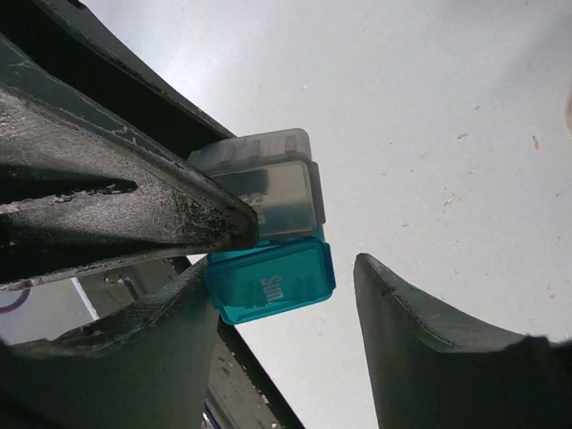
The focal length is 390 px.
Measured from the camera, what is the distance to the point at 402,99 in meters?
0.239

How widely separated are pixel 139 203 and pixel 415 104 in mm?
190

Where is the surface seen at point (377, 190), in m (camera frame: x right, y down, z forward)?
(0.060, -0.015, 0.250)

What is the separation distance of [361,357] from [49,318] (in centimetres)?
36.9

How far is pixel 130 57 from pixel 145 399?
0.307 ft

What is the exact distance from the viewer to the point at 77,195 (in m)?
0.096

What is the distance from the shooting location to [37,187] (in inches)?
3.80

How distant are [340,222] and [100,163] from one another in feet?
0.626

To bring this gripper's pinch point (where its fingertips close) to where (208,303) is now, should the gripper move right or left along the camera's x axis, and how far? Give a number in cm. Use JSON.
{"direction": "left", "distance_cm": 2.4}

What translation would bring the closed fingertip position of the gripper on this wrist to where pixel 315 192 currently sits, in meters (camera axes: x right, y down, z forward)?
(0.007, -0.024, -0.041)

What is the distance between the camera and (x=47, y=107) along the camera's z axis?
8.3cm

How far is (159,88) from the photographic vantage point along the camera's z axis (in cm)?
11.4

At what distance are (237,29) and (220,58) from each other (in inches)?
0.99

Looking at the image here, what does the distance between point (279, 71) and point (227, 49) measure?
0.052 meters

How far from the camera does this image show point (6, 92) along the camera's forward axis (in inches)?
3.11

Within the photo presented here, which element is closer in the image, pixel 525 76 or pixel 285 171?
pixel 285 171

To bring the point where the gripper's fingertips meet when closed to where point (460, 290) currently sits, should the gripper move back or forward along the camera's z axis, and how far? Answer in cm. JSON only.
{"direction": "forward", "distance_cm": 8.0}

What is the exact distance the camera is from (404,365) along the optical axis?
83 mm

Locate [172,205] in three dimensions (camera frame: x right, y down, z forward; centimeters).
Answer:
(-2.9, -0.2, 10.1)

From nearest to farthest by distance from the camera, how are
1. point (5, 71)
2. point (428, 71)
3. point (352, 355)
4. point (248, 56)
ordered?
1. point (5, 71)
2. point (428, 71)
3. point (352, 355)
4. point (248, 56)

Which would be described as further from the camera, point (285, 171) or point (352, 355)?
point (352, 355)

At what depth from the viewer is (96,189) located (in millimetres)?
97

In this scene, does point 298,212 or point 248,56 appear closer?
point 298,212

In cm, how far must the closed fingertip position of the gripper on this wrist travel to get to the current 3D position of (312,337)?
15.1

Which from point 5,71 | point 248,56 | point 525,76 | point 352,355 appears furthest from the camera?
point 248,56

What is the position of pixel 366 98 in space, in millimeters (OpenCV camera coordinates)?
(53, -75, 250)

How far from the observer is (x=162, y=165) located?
0.095 metres
